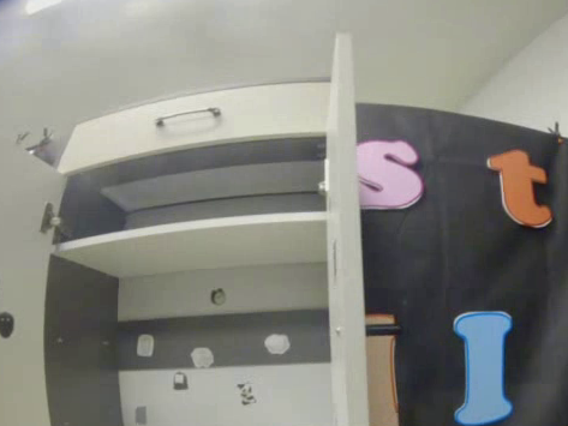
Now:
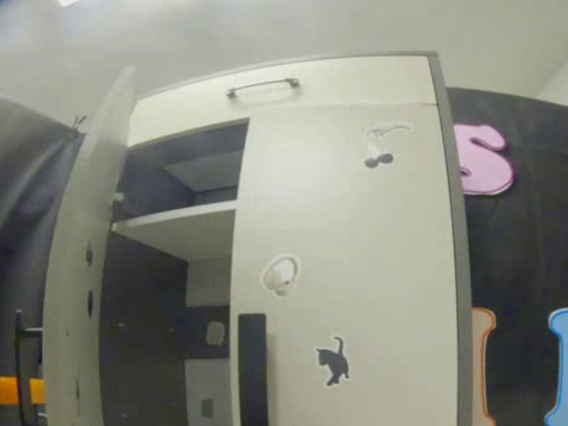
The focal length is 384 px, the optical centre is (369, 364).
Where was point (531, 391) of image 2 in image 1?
[441, 390]
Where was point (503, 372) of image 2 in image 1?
[414, 373]
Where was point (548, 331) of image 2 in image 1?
[453, 334]
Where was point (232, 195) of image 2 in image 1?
[161, 215]
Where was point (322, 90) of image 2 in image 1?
[240, 119]
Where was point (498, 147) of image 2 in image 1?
[411, 161]
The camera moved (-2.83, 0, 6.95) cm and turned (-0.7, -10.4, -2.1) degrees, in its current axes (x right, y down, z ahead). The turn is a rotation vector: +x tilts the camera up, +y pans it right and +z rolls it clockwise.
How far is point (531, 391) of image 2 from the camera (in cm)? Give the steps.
Same point in image 1: (441, 390)
Lens distortion: too large to triangulate
Depth by eye ≈ 80.7 cm
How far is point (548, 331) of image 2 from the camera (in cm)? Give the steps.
Same point in image 1: (453, 334)
Lens distortion: too large to triangulate
Depth by eye ≈ 80.1 cm
